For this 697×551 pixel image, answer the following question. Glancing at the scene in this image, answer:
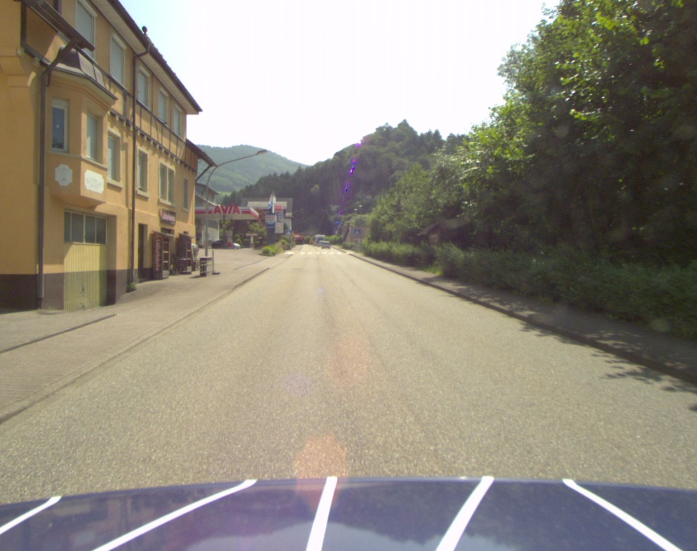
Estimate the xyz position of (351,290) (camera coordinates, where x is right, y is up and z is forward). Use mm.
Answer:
(44, -490, 15830)

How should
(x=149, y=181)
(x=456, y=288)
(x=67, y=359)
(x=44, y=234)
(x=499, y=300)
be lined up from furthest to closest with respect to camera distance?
(x=149, y=181) → (x=456, y=288) → (x=499, y=300) → (x=44, y=234) → (x=67, y=359)

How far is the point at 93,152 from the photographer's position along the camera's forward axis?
12.4 m

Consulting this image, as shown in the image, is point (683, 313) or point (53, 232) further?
point (53, 232)

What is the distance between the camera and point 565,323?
9.54 m

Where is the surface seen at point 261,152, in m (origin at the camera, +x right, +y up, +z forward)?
(-5.63, 7.82, 28.68)

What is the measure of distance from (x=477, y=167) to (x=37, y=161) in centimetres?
1427

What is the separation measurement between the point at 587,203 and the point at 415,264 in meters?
15.0

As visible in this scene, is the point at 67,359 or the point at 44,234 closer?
the point at 67,359

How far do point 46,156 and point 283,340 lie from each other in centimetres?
784

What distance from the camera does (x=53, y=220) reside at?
1117cm

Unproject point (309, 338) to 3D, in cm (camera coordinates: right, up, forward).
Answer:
(-72, -109, 818)

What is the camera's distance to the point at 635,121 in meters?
10.00

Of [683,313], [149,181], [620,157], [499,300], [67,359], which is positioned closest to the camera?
[67,359]

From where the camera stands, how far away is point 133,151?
15932mm

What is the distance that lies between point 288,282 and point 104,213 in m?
7.68

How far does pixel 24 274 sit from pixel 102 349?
188 inches

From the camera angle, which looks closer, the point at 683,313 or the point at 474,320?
the point at 683,313

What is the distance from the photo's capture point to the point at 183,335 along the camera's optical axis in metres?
8.62

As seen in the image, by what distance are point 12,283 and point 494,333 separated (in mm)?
10620

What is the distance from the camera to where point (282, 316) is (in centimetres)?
1061

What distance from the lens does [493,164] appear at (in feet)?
54.3

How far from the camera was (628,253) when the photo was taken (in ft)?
42.3
